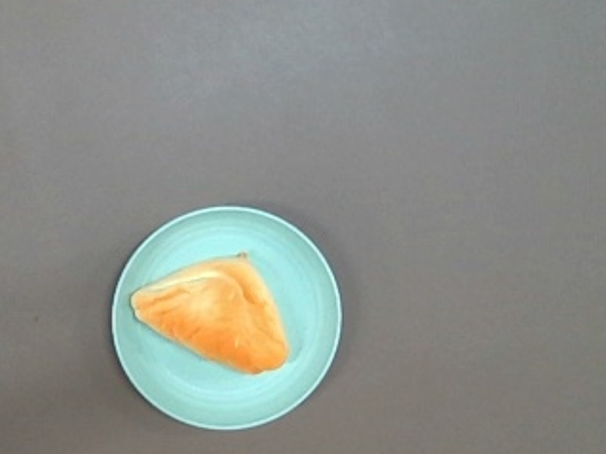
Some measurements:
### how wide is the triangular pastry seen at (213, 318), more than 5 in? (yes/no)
No.

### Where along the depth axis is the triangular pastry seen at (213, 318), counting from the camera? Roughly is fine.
61 cm.

